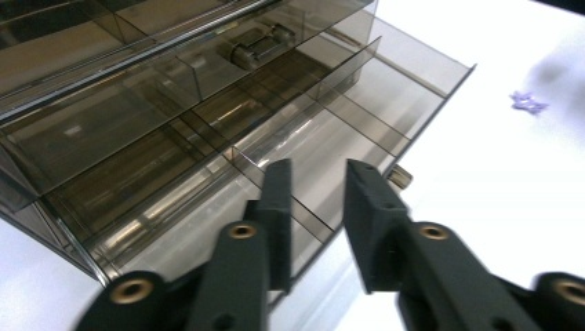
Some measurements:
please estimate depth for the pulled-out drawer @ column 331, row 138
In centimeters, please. 22.9 centimeters
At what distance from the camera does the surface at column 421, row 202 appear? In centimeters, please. 20.0 centimeters
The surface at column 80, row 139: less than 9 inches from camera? yes
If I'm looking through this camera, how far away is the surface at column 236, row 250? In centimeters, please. 6.4 centimeters
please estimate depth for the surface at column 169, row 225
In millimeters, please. 179 millimeters
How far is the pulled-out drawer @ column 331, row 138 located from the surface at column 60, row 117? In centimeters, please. 16.9 centimeters
